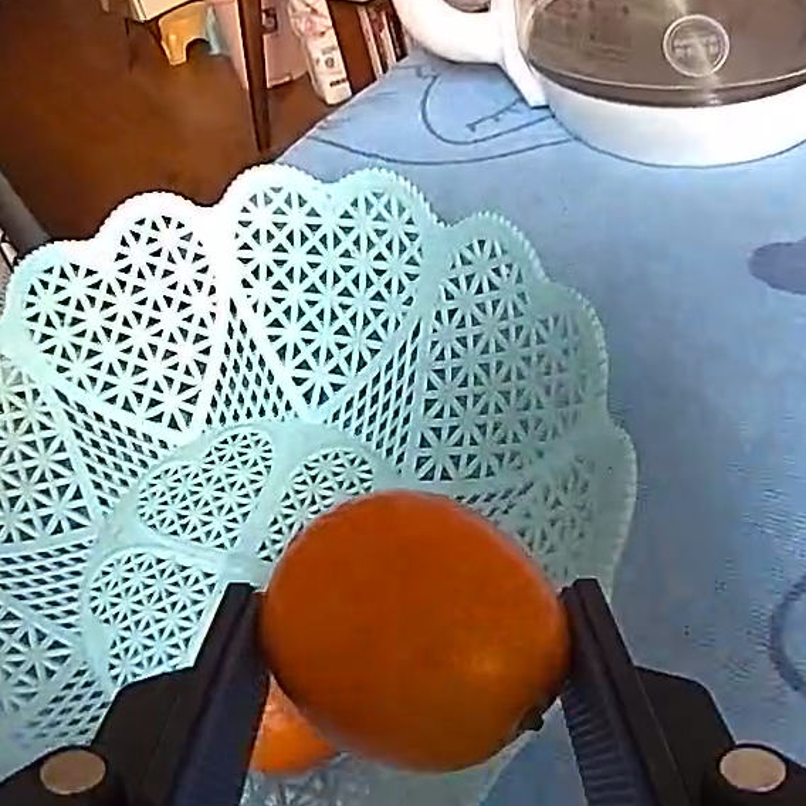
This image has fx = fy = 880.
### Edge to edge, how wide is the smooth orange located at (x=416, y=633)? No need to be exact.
4 centimeters.

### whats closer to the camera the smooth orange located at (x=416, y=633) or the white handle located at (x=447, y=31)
The smooth orange.

